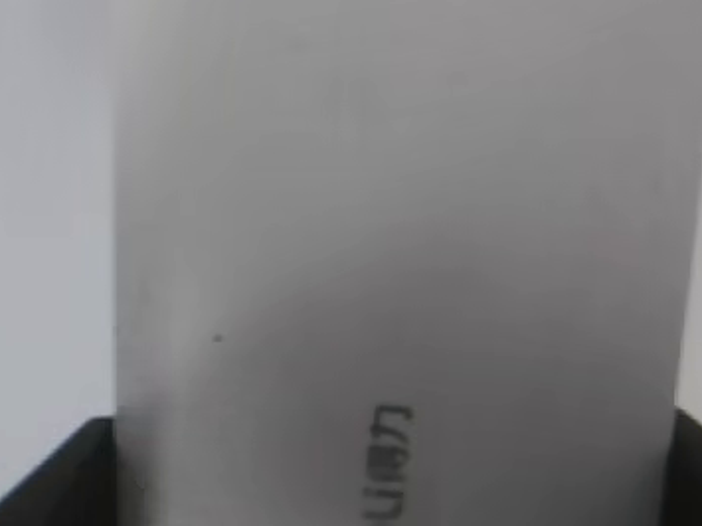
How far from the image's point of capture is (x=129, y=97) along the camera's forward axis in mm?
104

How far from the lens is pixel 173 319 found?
107 millimetres

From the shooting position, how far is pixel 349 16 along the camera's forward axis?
101mm

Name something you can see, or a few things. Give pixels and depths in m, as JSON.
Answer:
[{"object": "white eraser", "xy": [406, 232], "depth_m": 0.104}]

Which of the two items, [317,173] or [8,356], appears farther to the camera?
[8,356]

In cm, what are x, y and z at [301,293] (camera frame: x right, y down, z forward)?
(-0.5, 0.3, 10.5)

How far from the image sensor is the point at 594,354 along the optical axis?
107 millimetres

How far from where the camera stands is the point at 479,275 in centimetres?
10.5

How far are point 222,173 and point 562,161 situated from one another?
3.6 centimetres

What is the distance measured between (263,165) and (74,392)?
0.129m

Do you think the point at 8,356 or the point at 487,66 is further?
the point at 8,356

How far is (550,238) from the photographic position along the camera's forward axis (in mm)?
105

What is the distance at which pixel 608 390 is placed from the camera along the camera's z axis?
0.108 m

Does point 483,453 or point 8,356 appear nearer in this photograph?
point 483,453

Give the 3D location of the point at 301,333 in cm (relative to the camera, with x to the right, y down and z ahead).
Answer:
(-0.5, 0.8, 10.6)

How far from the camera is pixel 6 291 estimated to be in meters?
0.210

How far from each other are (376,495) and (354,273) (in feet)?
0.084
